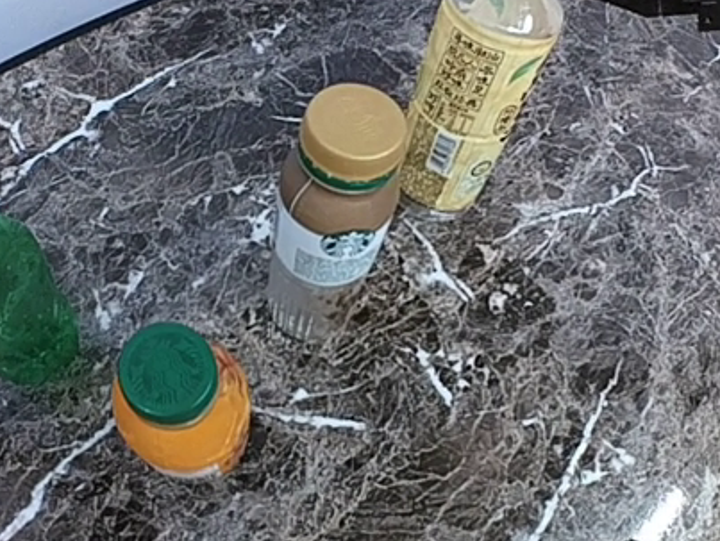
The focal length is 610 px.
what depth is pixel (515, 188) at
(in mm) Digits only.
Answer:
446
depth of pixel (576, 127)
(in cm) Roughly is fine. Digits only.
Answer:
49
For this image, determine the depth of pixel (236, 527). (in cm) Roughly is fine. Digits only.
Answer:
31
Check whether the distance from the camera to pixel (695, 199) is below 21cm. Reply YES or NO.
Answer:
NO
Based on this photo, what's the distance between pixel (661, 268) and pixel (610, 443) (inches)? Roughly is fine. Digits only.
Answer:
6
